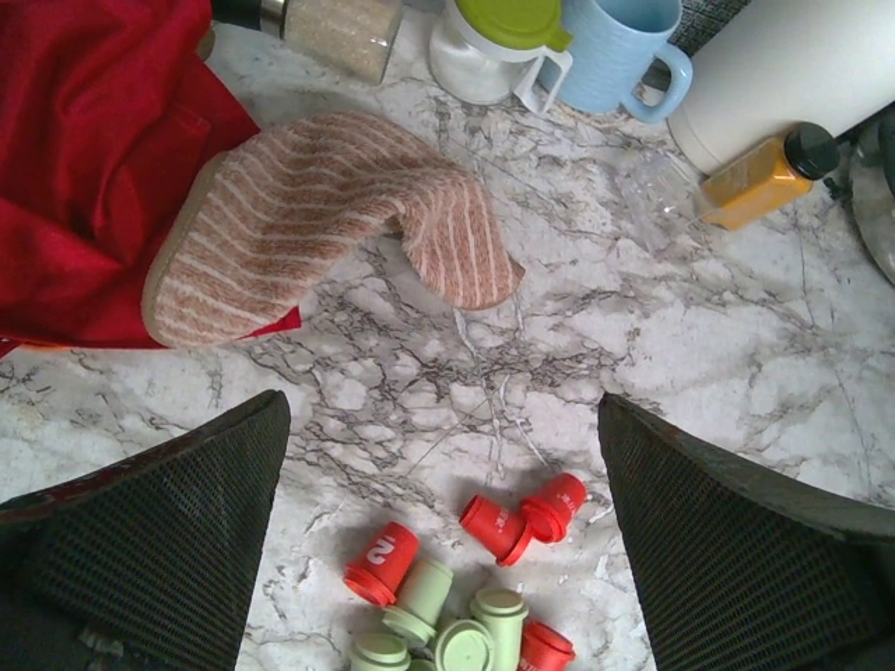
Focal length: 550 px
- how far till the fingertips are even with the blue mug at pixel <620, 34>
Give it in cm. Number only.
= 35.1
- Do you need to move left to be aligned with the striped cloth at pixel <277, 208>? True or false?
= True.
- Compute the distance between the fingertips and the red cloth at pixel <113, 112>. Give it in cm. Number only.
= 28.0
- Before grasping the spice jar at pixel <785, 167>, does the gripper need to go left? True or false?
= False.
- How far apart sideways are the gripper tips and the blue mug at pixel <620, 34>, and in what direction in cm? Number only. Use signs: + is right.
= 13.6
